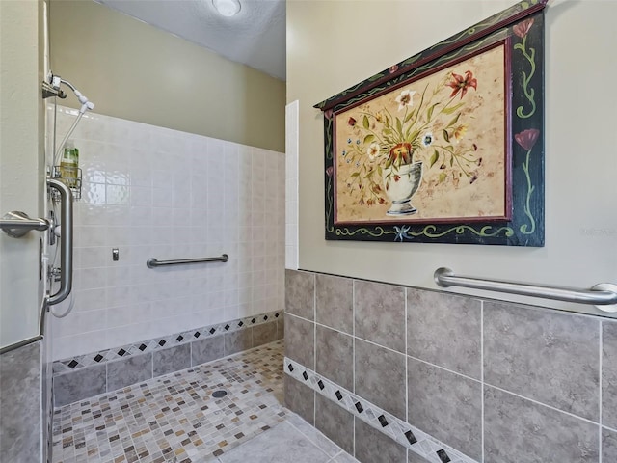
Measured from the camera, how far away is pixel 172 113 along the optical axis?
2131mm

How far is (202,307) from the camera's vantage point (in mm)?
2246

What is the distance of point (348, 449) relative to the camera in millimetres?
1309

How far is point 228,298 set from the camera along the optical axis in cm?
239

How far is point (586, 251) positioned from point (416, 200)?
476mm

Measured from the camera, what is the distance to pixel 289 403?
5.35 ft

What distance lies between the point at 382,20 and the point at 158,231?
1.84m

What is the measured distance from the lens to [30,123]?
25.9 inches

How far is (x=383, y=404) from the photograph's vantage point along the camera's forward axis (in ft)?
3.80

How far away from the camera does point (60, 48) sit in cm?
172

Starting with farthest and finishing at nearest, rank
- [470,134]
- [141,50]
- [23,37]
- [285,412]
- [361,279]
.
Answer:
[141,50] → [285,412] → [361,279] → [470,134] → [23,37]

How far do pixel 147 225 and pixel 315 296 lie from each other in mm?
1327

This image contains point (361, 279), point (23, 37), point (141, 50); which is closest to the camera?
point (23, 37)

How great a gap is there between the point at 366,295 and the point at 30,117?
1.18m

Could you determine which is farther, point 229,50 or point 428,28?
point 229,50

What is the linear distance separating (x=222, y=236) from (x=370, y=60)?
1683 millimetres

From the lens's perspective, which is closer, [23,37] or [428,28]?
[23,37]

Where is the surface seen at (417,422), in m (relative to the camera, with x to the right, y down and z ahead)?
(0.40, 0.70, 1.04)

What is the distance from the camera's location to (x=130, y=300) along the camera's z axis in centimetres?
192

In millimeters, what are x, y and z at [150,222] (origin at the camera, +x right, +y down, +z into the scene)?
(-1104, -64, 1996)

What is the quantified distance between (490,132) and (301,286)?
3.52 feet

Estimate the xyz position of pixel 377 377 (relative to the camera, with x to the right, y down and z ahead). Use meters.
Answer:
(0.29, 0.60, 1.18)
